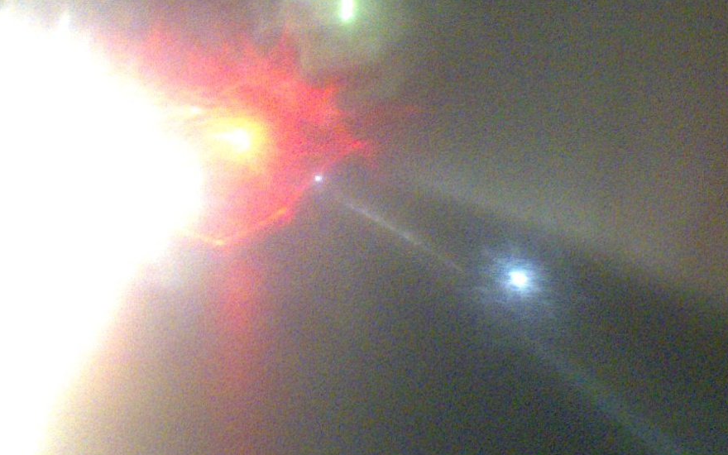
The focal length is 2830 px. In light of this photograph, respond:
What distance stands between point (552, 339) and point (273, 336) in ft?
36.5

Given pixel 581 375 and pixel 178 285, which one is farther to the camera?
pixel 178 285

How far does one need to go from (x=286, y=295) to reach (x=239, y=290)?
0.54 meters

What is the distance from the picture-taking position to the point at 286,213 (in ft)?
95.0

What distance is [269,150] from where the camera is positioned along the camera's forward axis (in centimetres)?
2879

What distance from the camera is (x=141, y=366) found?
2882 centimetres

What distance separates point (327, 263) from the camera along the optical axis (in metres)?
29.0

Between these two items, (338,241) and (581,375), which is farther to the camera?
(338,241)

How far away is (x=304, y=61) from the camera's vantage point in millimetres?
28927

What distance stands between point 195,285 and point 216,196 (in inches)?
36.7

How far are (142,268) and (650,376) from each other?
14731mm

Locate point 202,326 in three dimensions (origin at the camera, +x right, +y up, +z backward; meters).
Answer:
(-1.64, -1.00, -28.90)

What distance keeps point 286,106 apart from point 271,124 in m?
0.24

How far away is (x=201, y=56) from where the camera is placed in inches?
1138

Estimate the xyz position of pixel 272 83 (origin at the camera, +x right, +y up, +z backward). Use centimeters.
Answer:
(-93, 146, -2889)

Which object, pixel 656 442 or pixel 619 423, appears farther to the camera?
pixel 619 423

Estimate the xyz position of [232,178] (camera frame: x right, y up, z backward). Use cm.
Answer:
(-134, 50, -2891)

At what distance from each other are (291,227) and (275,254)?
327 mm

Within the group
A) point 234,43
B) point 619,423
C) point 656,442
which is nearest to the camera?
point 656,442

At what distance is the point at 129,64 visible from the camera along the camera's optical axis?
28861 millimetres

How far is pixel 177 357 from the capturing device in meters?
28.9

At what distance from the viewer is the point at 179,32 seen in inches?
1130

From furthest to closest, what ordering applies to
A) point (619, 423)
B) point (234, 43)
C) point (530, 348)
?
1. point (234, 43)
2. point (530, 348)
3. point (619, 423)
